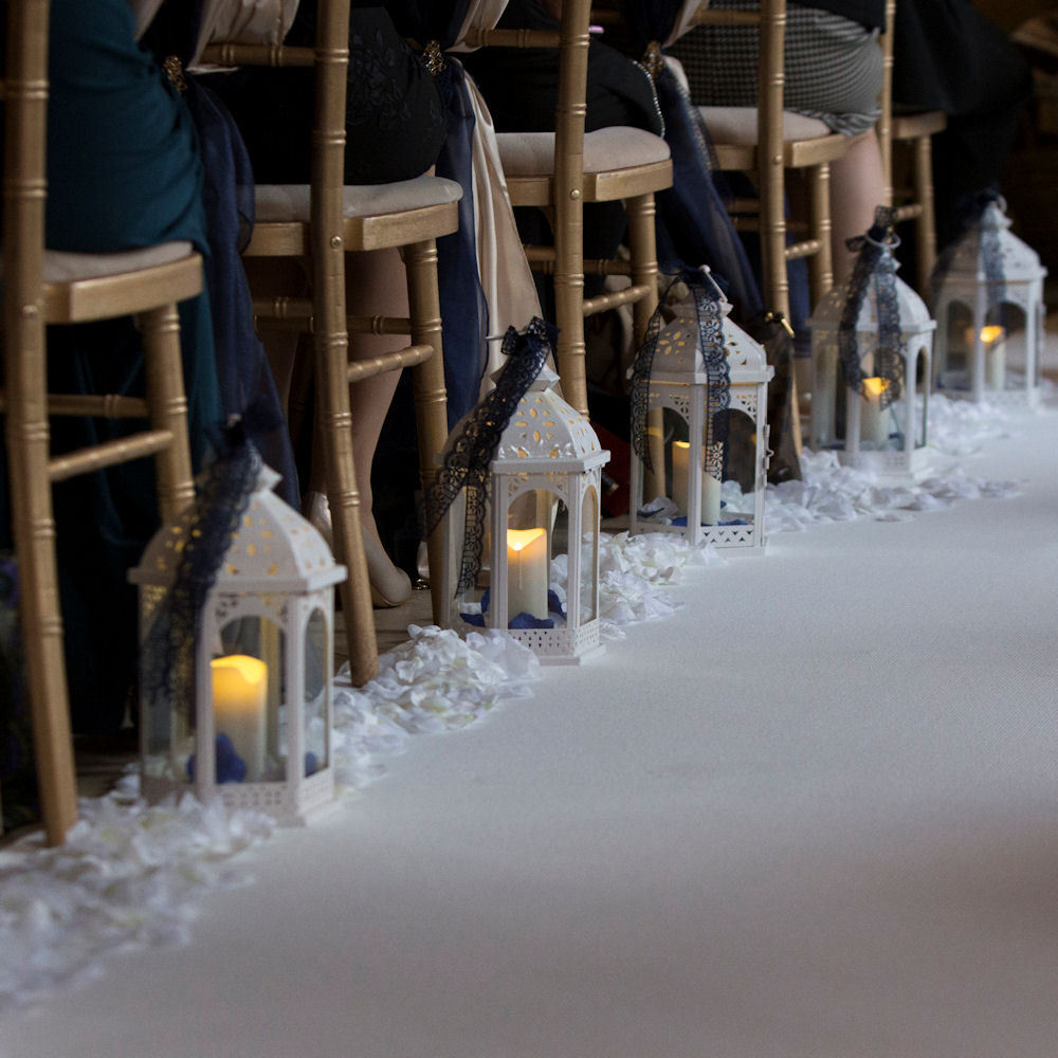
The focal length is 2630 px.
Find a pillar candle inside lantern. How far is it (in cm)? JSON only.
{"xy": [241, 708], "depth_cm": 228.2}
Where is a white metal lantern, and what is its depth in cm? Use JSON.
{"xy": [248, 667], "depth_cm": 228.4}
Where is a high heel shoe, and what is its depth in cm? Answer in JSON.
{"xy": [375, 553], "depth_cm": 294.2}
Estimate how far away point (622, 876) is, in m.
2.219
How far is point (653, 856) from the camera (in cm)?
226.0
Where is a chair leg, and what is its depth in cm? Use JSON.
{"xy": [430, 395], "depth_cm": 283.3}
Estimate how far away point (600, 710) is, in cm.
262.2
